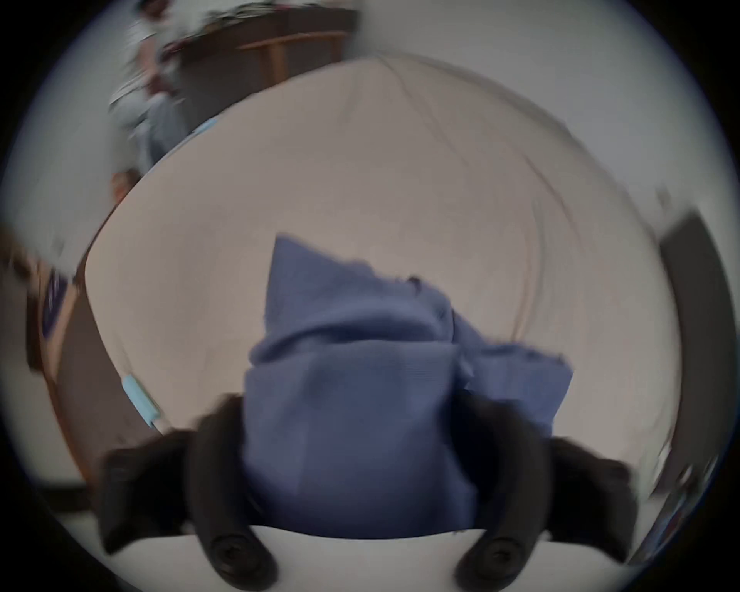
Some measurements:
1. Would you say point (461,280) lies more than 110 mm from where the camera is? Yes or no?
yes
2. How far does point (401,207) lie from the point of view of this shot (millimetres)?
~218 mm
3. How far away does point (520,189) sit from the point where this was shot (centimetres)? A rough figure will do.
~27 cm
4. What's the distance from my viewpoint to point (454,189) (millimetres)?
~240 mm
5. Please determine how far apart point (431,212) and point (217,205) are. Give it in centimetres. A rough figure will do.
~25 cm
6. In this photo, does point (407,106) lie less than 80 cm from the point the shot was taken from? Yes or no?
yes
